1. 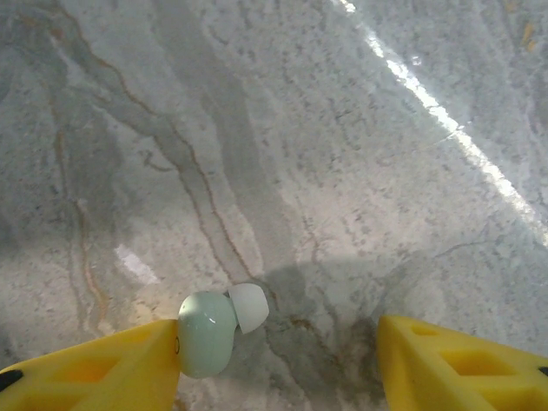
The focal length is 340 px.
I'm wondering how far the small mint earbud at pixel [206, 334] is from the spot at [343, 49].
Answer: 3.5 inches.
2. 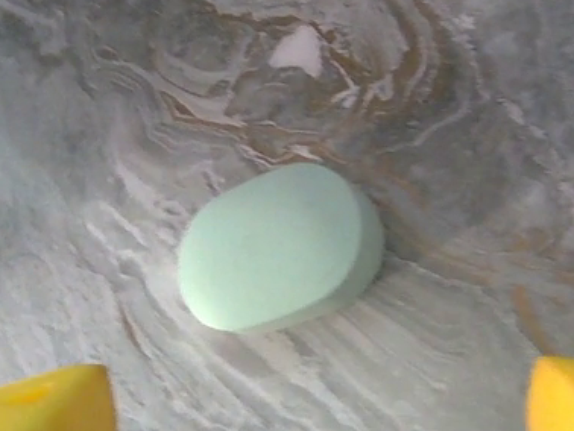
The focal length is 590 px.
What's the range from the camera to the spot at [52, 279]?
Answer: 9.3 inches.
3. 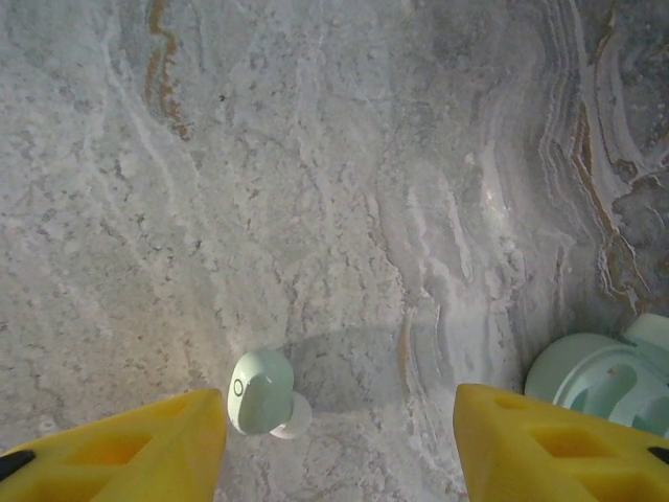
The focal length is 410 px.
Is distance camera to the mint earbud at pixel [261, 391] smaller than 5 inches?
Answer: Yep.
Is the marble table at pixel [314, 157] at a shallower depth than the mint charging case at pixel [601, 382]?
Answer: Yep.
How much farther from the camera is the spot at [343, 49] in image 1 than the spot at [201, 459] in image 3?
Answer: 0.8 inches.
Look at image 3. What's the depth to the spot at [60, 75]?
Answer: 3.3 inches.
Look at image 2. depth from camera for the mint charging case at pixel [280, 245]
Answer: 6.5 inches.
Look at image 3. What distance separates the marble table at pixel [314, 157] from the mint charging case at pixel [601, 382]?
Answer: 4.2 inches.
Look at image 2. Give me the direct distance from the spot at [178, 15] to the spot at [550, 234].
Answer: 6.4 inches.
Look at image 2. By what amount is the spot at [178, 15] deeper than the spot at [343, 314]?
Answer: 2.4 inches.
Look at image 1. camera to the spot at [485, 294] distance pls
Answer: 3.9 inches.
